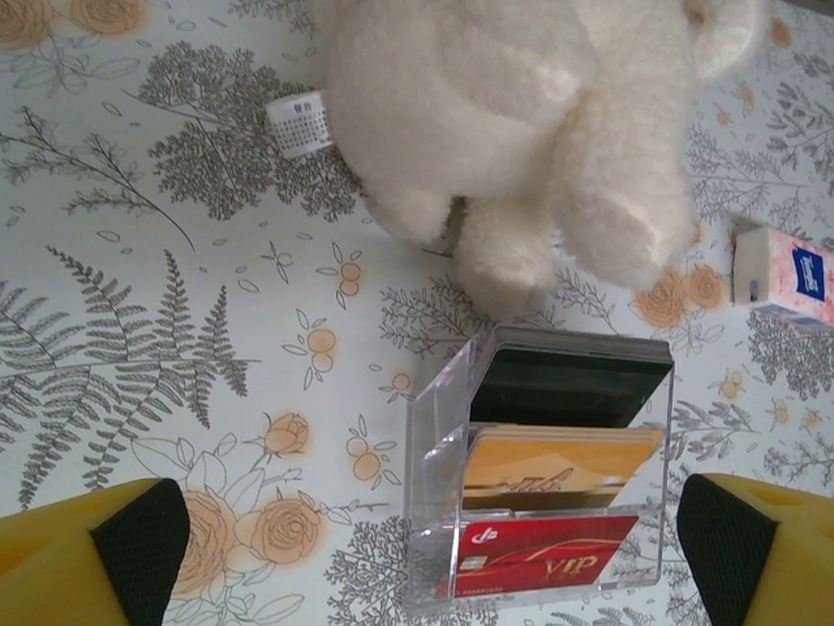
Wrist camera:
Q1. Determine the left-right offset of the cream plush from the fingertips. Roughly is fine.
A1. Right: 35 mm.

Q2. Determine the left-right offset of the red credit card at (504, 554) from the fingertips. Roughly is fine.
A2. Right: 33 mm.

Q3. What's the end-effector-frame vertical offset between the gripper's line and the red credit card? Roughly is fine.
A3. Down: 114 mm.

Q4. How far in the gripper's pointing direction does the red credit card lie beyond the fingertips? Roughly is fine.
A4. Approximately 79 mm.

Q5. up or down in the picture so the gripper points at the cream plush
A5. Up.

